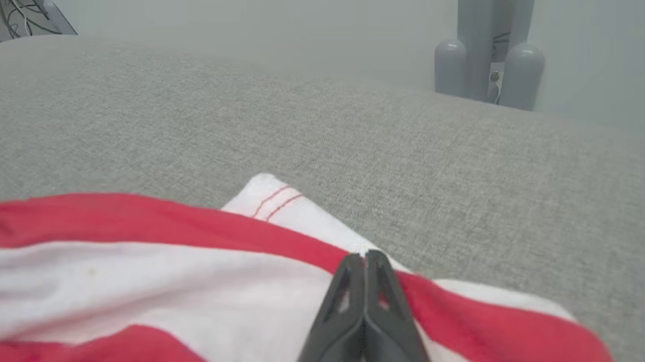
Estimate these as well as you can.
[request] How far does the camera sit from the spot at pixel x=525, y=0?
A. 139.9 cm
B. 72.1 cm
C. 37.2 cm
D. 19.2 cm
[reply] C.
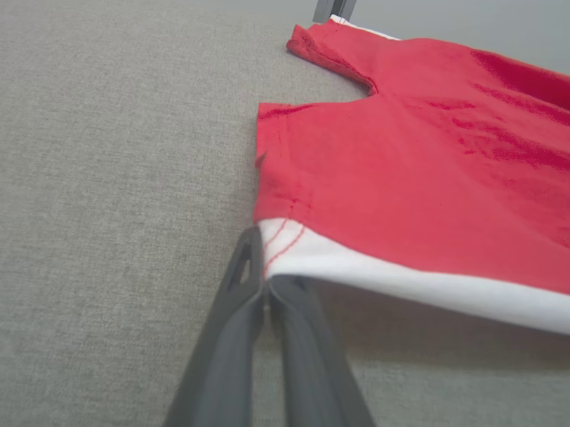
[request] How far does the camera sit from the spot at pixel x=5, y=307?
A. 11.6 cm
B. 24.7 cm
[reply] A.
